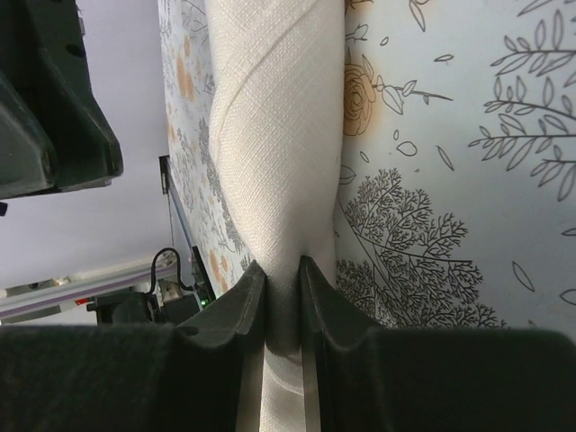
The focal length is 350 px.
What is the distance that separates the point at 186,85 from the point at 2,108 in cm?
28.5

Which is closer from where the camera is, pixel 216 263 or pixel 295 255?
pixel 295 255

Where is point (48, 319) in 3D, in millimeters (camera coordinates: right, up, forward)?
(-490, -202, 713)

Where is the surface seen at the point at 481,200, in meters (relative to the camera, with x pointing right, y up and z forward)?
(0.051, 0.005, 0.093)

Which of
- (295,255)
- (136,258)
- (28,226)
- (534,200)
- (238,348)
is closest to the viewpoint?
(238,348)

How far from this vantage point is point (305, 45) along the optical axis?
0.113 meters

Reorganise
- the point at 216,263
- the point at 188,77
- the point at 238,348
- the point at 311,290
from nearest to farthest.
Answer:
the point at 238,348
the point at 311,290
the point at 188,77
the point at 216,263

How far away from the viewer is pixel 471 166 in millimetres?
94

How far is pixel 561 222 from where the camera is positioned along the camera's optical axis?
0.076 m

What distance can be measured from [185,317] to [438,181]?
0.423 metres

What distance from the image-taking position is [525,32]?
2.97 inches

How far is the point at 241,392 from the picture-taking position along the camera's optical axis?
61 mm

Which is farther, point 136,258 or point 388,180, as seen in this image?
point 136,258

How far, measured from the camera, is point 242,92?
0.114 metres

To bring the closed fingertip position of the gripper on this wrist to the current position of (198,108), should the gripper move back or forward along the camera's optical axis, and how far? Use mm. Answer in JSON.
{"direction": "forward", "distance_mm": 200}

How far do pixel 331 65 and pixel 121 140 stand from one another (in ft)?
1.863

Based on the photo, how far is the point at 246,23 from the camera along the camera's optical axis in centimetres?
11.2

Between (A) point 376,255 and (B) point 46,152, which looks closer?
(B) point 46,152

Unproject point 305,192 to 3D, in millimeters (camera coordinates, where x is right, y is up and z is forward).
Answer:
(6, 9, 121)

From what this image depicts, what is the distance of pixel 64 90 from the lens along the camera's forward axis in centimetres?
13.6

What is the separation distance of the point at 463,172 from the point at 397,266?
0.045 metres

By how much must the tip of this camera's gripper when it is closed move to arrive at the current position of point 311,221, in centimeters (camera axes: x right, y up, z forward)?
(1.0, 1.8, -2.1)

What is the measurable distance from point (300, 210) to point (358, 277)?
0.049 meters

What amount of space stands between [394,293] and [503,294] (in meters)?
0.044

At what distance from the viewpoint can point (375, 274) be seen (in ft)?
0.460

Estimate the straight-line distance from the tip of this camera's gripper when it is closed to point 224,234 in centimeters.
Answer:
21.4

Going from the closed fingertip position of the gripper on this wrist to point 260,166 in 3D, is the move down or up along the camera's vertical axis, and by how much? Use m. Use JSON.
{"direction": "up", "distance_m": 0.037}
